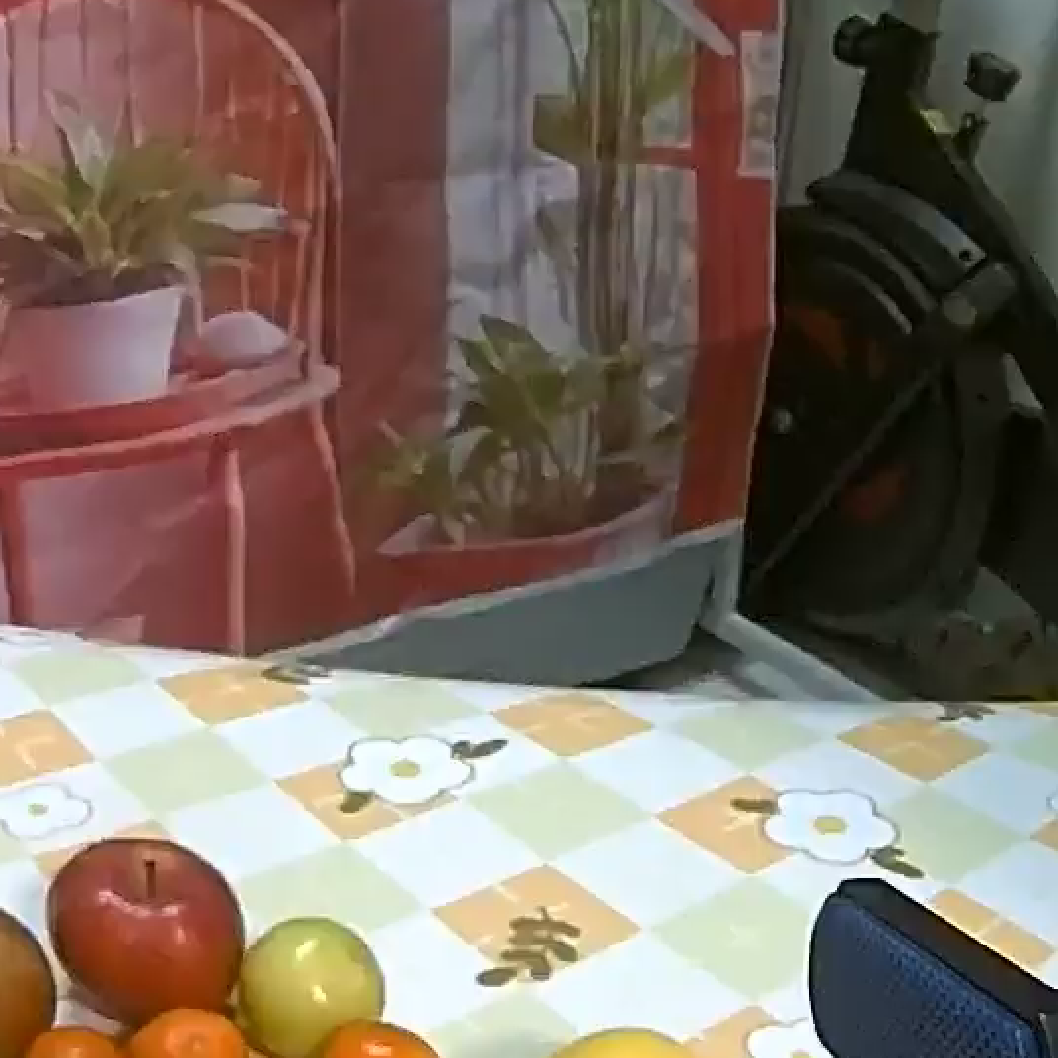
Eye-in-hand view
[request] A puck slides from the red apple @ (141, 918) horizontally toward the left border of the image. Will it go over the image's central vertical line?
[reply] no
[request] With sorted(objs, key=lambda o: -o.x), would the red apple appear before or after a detection at the image's centre column?
[reply] after
